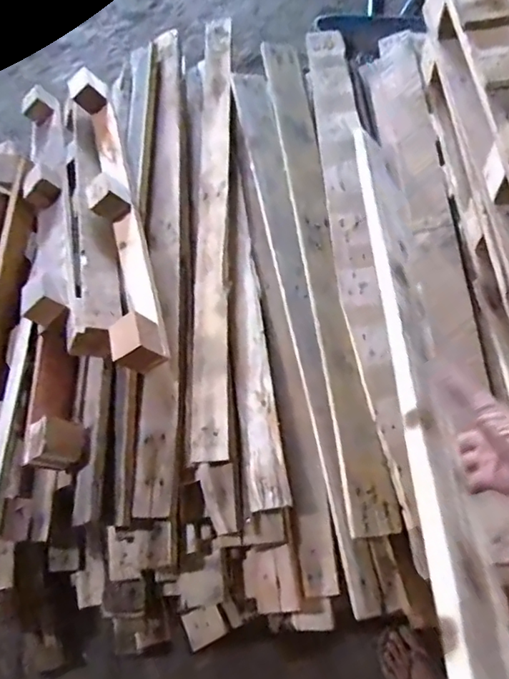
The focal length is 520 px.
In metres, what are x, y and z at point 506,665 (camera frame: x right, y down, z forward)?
(0.200, 0.259, 0.409)

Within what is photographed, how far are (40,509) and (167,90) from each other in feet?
3.422

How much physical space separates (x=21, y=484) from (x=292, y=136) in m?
0.976

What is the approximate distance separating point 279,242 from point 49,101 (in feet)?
2.983

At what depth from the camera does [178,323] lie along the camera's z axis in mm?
1037

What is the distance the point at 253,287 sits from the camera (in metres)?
1.069

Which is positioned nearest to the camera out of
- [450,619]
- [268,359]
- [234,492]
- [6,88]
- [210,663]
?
[450,619]

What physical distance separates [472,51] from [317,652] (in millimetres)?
1240

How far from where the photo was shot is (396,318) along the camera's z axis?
661mm

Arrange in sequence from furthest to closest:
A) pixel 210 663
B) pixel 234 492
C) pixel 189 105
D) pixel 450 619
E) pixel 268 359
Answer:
pixel 189 105 > pixel 210 663 > pixel 268 359 > pixel 234 492 > pixel 450 619

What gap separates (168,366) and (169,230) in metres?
0.322

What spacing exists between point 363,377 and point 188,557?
464 mm

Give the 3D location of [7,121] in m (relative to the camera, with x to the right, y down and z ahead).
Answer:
(-0.845, -0.748, 1.767)

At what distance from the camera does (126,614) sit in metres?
1.001

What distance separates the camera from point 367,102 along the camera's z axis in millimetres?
1219

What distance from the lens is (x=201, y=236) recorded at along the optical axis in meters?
1.101

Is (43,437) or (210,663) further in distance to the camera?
(210,663)

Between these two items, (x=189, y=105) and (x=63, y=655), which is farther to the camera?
(x=189, y=105)

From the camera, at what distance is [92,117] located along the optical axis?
1.359 metres

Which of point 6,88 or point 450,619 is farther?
point 6,88

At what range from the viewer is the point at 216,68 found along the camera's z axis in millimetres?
1318

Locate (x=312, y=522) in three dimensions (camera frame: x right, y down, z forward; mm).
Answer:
(97, 309, 874)

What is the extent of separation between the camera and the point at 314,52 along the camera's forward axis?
4.254 feet
